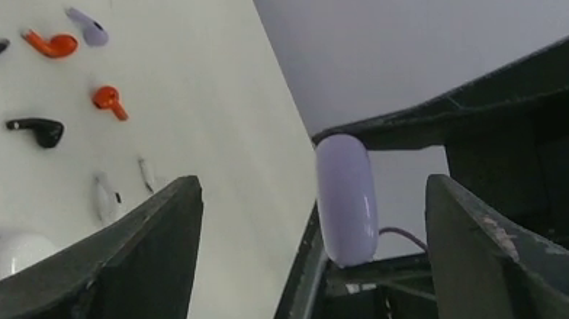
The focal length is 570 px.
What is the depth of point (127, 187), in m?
0.373
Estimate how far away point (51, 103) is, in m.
0.329
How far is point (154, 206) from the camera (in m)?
0.115
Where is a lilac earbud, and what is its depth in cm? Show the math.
Location: (96, 36)
Edge pixels: (72, 7), (102, 44)
Size in the image = sqrt((102 - 72)**2 + (44 - 7)**2) = 48 px
True size ~ 3.1 cm
Distance from the camera = focal length * true size / size in the image = 570 * 3.1 / 48 = 36.8 cm
